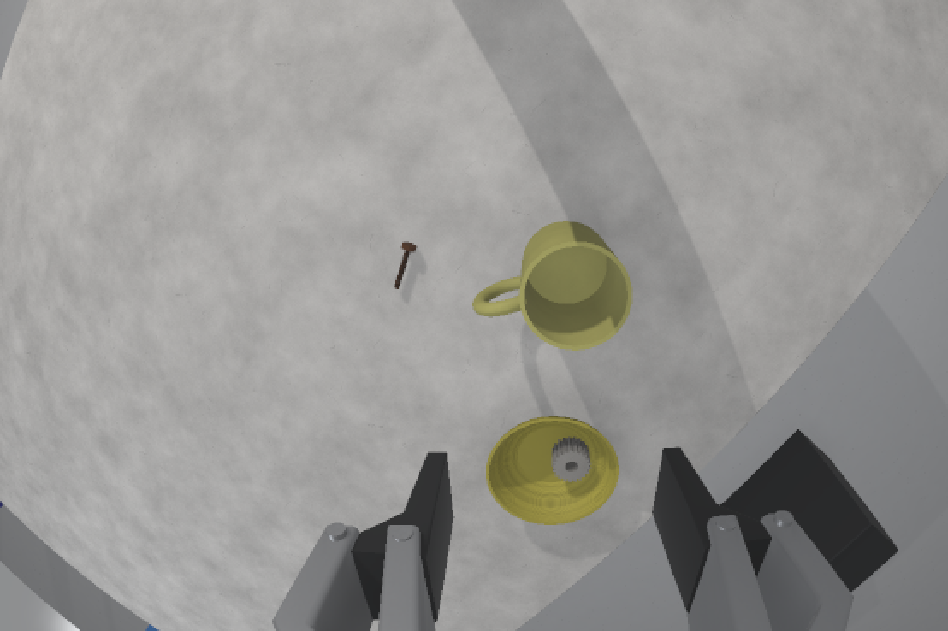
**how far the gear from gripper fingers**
About 0.303 metres.

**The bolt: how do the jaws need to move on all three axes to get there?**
Left 0.101 metres; up 0.010 metres; forward 0.277 metres.

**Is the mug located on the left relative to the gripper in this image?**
No.

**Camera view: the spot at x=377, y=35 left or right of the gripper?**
Left.

